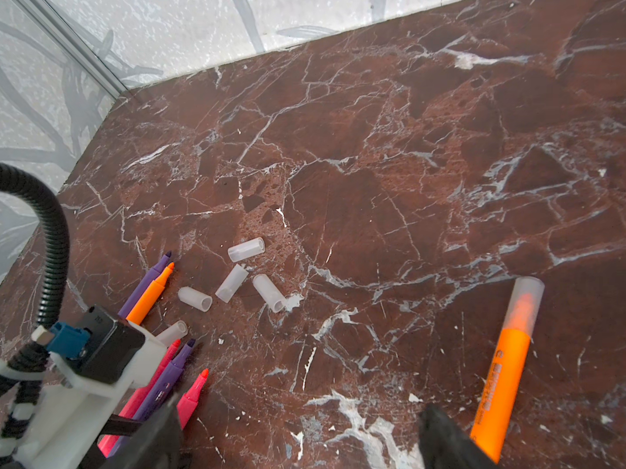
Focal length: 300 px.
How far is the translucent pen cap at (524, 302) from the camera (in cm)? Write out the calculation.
Real size ≈ 3.3 cm
Opposite edges: (517, 329), (532, 277)
Size in pixels = √((532 − 517)² + (329 − 277)²) = 54 px
Depth = focal length × real size ÷ size in pixels = 300 × 3.3 ÷ 54 = 18.3 cm
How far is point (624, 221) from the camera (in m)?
0.199
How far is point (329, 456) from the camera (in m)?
0.208
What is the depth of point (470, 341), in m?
0.205
